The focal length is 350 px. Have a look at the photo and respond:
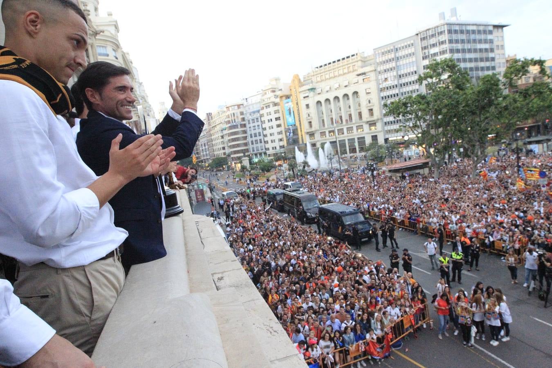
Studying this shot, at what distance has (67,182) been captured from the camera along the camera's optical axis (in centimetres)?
151

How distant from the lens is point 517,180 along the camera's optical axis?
20844mm

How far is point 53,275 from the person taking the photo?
4.72 ft

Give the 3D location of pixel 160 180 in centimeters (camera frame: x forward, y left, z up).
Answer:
(345, 112, 4)

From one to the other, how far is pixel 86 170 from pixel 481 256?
15921 mm

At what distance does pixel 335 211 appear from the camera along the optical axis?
18672 mm

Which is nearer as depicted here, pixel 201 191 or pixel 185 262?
pixel 185 262

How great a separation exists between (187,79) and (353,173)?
4185cm

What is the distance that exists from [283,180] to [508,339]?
143 ft

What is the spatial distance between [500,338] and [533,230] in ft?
22.2

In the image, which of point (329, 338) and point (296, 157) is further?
point (296, 157)

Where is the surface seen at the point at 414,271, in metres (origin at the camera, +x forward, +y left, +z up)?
(13.41, -5.24, -3.31)

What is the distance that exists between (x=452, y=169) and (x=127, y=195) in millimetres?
37235

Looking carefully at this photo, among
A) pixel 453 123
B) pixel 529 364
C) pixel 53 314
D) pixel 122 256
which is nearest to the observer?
pixel 53 314

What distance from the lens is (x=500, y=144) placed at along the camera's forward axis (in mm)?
49719

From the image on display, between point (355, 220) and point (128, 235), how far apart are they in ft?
55.7

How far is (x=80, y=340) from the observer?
5.06 feet

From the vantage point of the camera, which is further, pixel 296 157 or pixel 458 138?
pixel 296 157

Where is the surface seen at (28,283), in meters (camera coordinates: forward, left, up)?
(1.41, 0.99, -0.40)

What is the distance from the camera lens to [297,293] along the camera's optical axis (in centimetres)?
1013

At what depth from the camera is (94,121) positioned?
214cm

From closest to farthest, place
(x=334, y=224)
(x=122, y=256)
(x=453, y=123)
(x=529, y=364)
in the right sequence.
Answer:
1. (x=122, y=256)
2. (x=529, y=364)
3. (x=334, y=224)
4. (x=453, y=123)

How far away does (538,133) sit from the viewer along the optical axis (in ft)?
200
